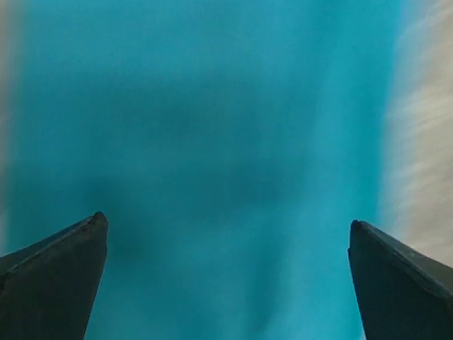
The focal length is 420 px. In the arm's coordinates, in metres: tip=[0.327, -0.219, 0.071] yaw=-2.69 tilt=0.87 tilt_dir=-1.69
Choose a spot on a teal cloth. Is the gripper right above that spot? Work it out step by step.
Teal cloth: pixel (200, 91)
Where the gripper would land: (166, 197)
Error right in the image: about 0.018 m
Error up in the image: about 0.048 m
Image right, in the arm's axes = (cos(yaw), sin(yaw)) = (cos(-2.69), sin(-2.69)) = (-0.900, -0.436)
Image up, in the arm's axes = (-sin(yaw), cos(yaw)) = (0.436, -0.900)
Move = error right * image right + error up * image up = 0.018 * (-0.900, -0.436) + 0.048 * (0.436, -0.900) = (0.005, -0.051) m
Target = tip + move = (0.327, -0.219) + (0.005, -0.051) = (0.332, -0.270) m
Distance to move = sqrt(0.005^2 + (-0.051)^2) = 0.051 m
Lined up (within 0.02 m)? 0.051 >= 0.02, so no
